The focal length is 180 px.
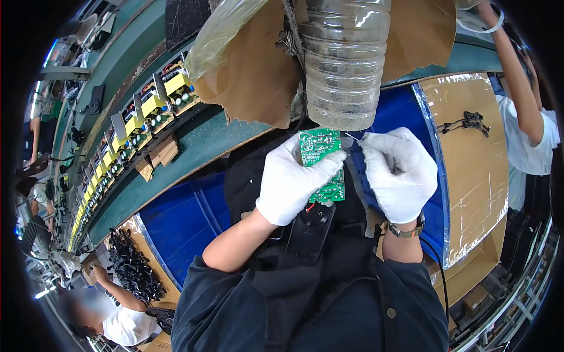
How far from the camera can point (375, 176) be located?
160 millimetres

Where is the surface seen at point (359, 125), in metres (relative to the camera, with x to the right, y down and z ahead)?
(0.058, -0.053, 0.137)

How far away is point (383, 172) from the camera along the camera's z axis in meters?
0.16

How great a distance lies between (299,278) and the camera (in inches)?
8.76

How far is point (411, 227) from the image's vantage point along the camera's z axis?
0.21 meters

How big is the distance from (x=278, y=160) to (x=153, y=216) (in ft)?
1.56

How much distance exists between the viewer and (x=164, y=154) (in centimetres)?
26.4

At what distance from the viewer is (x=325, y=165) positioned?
0.18 m

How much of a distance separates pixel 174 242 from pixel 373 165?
57.2 cm

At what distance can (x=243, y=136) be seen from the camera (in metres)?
0.27

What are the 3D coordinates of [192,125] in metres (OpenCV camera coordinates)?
(-0.173, -0.110, 0.268)

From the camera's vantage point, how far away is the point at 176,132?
26.8 centimetres

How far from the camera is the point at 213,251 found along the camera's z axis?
294mm

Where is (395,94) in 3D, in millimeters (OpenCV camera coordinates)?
(249, -223, 332)

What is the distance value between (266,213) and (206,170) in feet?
2.44
